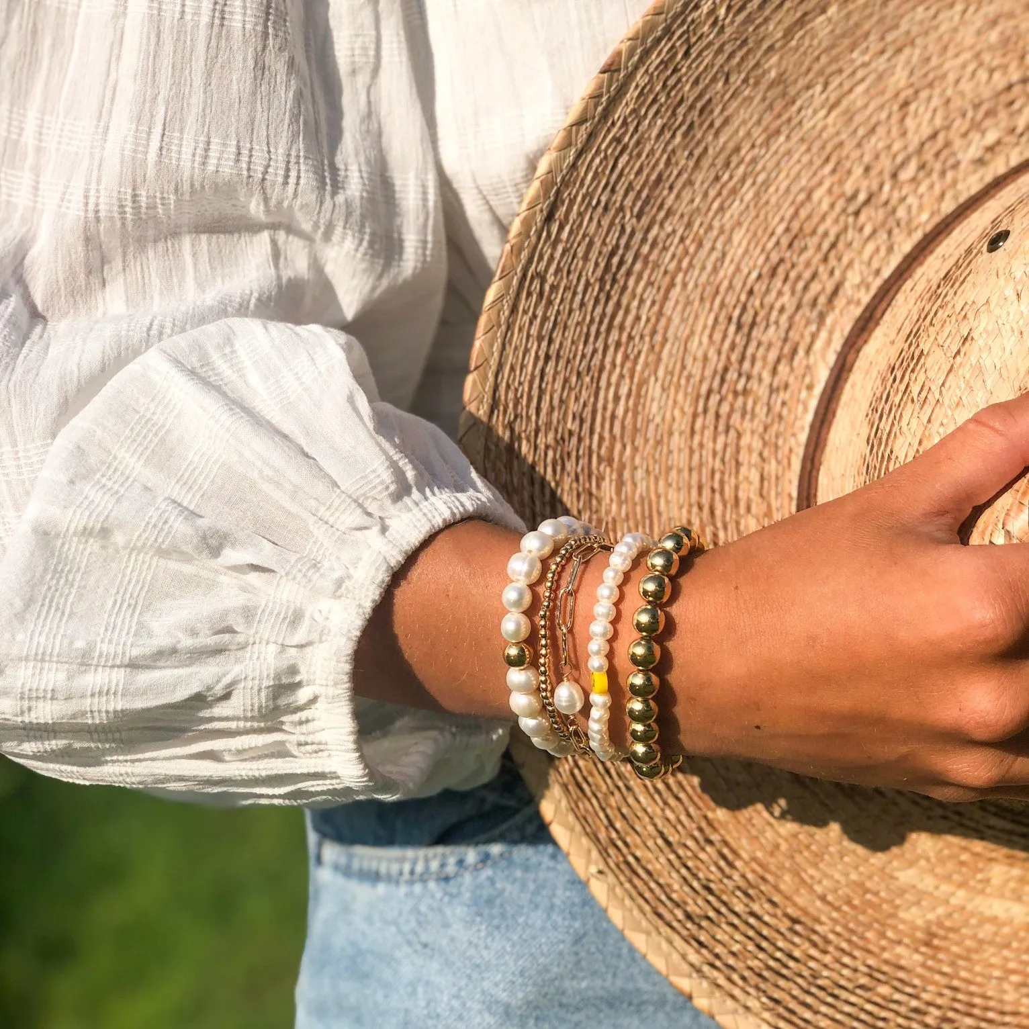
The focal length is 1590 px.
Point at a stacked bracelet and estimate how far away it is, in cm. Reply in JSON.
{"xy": [653, 651], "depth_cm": 40.4}
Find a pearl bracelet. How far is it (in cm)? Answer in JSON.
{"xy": [523, 628], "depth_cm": 41.5}
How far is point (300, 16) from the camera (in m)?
0.474
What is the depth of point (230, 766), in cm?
44.6
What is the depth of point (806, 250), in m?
0.488
